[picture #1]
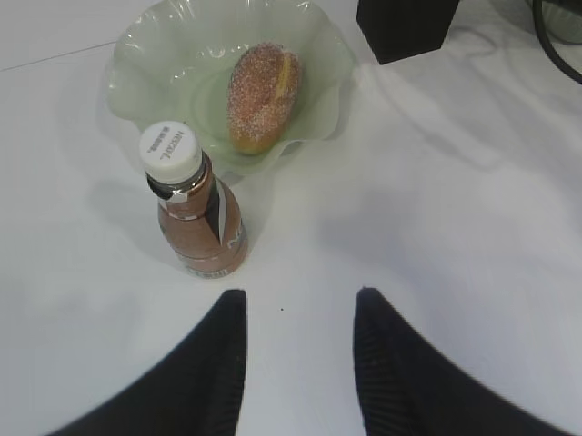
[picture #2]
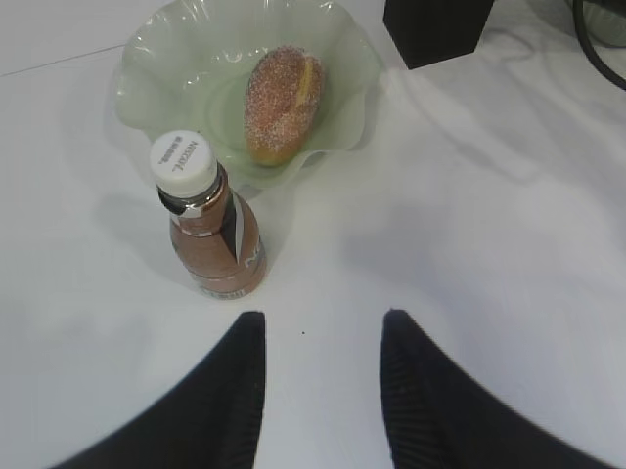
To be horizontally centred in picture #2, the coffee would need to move right.
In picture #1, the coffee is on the left.
